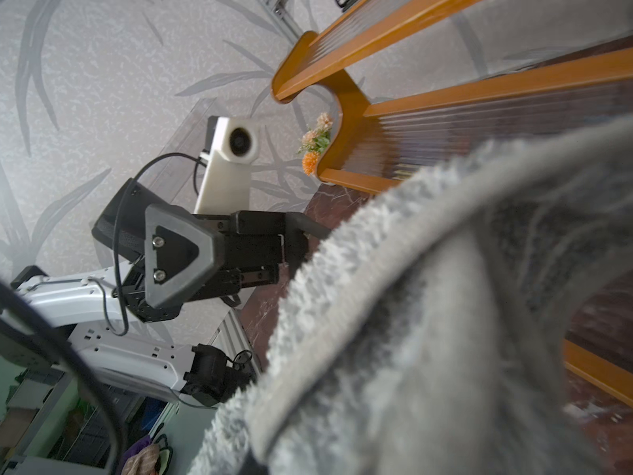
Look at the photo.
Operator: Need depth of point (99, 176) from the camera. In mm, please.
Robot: 617 mm
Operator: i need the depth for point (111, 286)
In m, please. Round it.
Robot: 0.30 m
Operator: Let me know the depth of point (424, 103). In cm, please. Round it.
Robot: 36 cm
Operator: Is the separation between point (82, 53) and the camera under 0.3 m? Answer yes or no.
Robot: No
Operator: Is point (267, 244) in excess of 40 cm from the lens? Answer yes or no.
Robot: No
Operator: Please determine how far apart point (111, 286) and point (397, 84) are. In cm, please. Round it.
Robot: 76 cm
